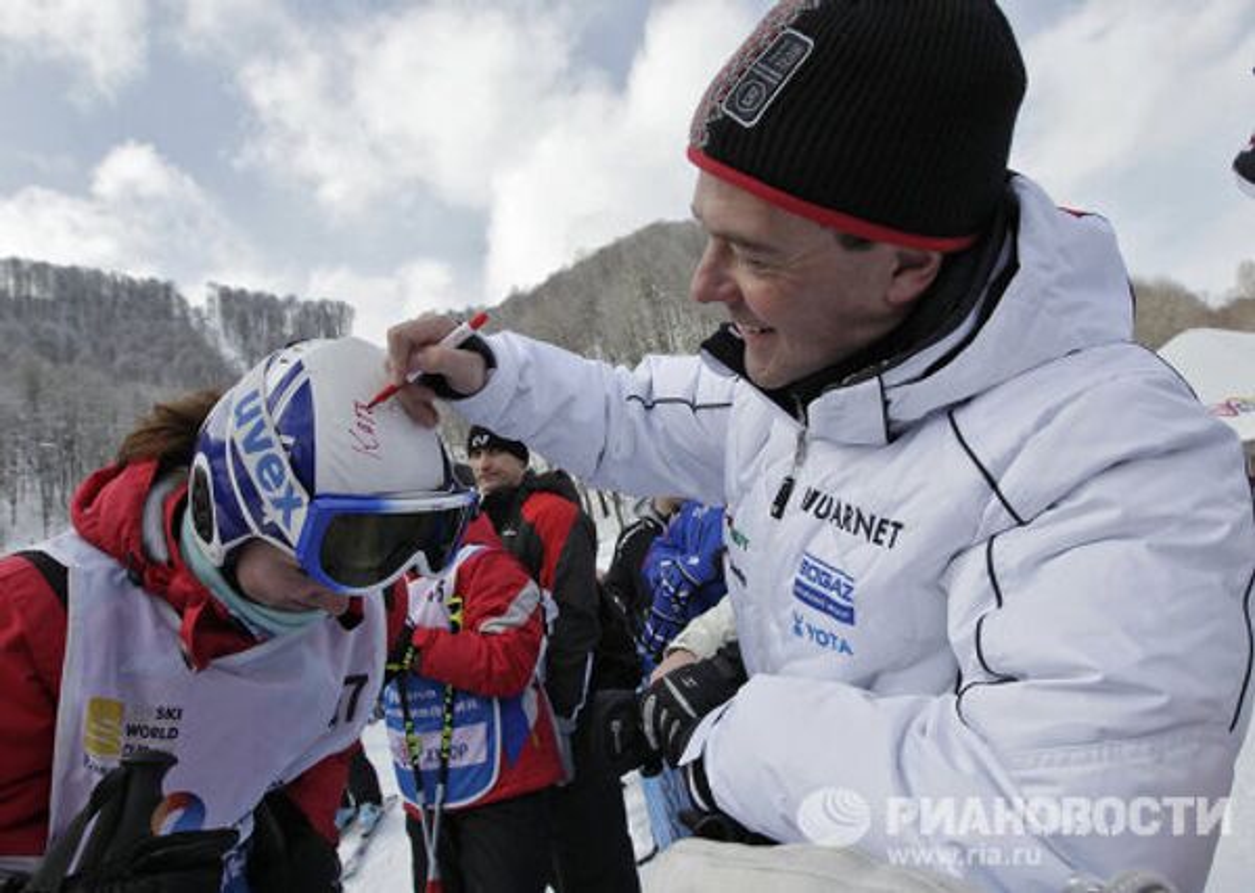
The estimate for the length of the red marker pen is 14.8 centimeters.
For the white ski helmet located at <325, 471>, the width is 20.9 centimeters.
